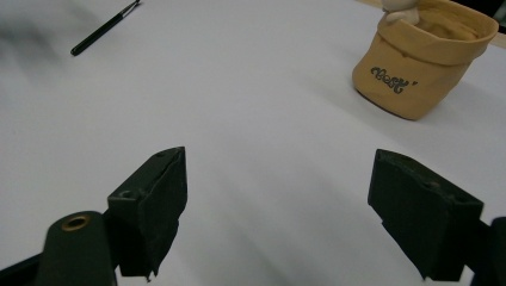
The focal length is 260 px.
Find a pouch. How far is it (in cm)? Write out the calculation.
Pixel: (421, 63)
Endpoints: (379, 25), (460, 79)
Size in pixels = √((460 − 379)² + (79 − 25)²) = 97 px
Actual size ≈ 7.5 cm
Distance = focal length × actual size ÷ size in pixels = 260 × 7.5 ÷ 97 = 20.1 cm
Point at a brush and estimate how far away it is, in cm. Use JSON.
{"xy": [105, 29], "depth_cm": 34.6}
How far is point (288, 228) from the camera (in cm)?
17.0
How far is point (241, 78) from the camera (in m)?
0.28
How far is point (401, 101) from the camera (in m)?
0.22
